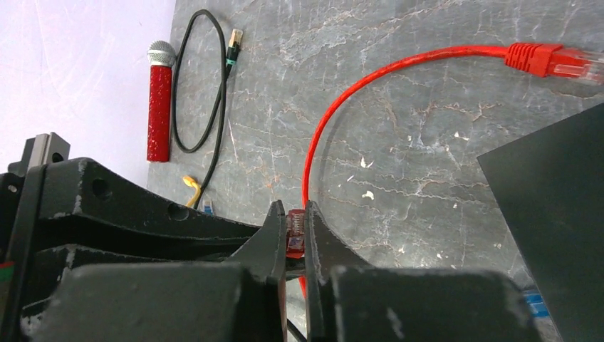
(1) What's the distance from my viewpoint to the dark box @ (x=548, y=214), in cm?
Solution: 13.0 centimetres
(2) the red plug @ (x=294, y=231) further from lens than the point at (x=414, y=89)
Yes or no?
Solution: no
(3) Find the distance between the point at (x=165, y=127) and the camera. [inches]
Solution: 23.2 inches
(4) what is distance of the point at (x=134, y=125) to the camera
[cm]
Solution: 72.9 centimetres
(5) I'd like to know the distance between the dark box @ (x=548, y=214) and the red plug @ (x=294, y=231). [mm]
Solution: 111 millimetres
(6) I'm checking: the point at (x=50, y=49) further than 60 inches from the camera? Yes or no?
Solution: no
